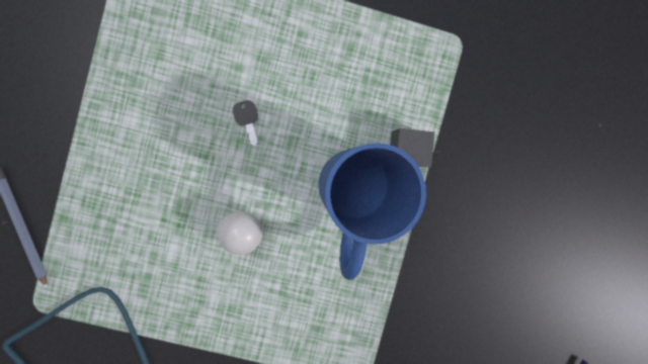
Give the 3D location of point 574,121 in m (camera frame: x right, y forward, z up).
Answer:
(0.234, 0.341, 0.056)

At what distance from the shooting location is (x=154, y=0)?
0.312 meters

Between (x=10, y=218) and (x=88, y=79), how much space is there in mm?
138

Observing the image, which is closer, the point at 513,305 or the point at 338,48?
the point at 338,48

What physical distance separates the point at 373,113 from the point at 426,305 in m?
0.186

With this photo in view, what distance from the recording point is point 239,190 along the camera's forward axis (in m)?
0.325

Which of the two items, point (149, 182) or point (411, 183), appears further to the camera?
point (149, 182)

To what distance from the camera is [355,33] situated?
32.4cm

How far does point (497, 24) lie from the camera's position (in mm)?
332

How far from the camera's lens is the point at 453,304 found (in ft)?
1.126

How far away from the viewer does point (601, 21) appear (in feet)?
1.109

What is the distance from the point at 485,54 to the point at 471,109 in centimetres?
5.2

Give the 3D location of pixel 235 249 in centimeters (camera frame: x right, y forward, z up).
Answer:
(-7.1, 29.4, -5.4)

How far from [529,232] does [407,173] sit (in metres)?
0.169

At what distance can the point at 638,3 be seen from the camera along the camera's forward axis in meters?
0.339

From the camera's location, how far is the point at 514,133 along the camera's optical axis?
0.338 m

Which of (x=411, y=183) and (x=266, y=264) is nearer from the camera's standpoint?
(x=411, y=183)
